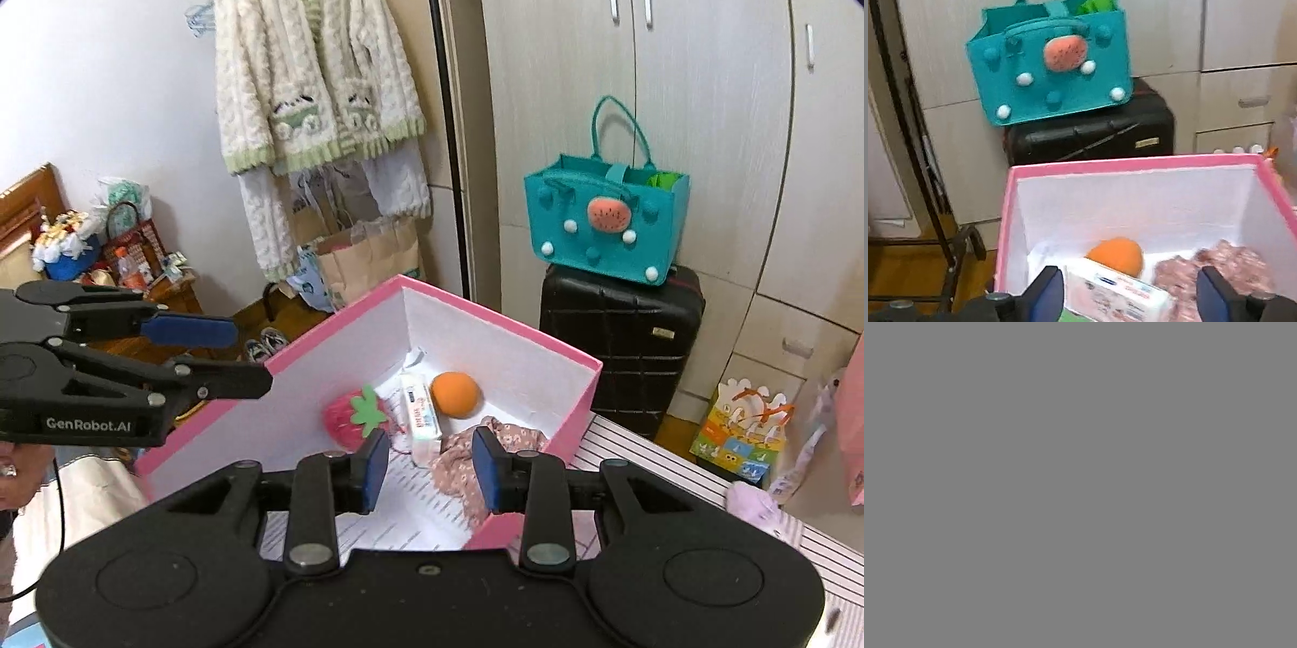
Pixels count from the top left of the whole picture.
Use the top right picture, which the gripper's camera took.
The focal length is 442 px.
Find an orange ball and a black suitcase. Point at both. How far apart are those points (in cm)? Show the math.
Orange ball: pixel (1116, 256), depth ≈ 36.2 cm
Black suitcase: pixel (1091, 136), depth ≈ 87.2 cm
Offset in the image plane ≈ 15.4 cm
Depth offset = 87.2 - 36.2 = 51.0 cm
Total distance = √(offset in the image plane² + depth offset²) = √(15.4² + 51.0²) = 53.3 cm
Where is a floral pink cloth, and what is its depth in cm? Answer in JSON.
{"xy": [1240, 267], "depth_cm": 34.5}
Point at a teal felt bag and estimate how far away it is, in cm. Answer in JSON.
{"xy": [1049, 68], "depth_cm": 78.2}
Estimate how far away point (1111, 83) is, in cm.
85.5
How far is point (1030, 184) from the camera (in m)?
0.345
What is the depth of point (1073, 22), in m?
0.754
